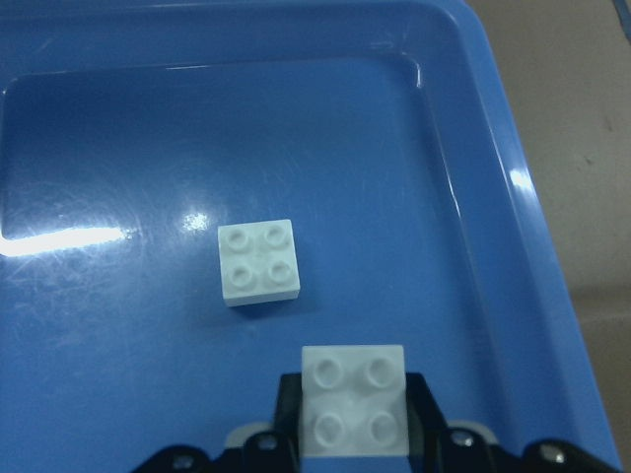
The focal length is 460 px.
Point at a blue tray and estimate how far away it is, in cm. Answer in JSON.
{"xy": [353, 120], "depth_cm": 24.3}
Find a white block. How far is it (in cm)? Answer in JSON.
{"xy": [353, 384], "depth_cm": 14.2}
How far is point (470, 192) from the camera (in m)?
0.23
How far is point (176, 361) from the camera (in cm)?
19.6
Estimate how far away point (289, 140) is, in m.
0.24
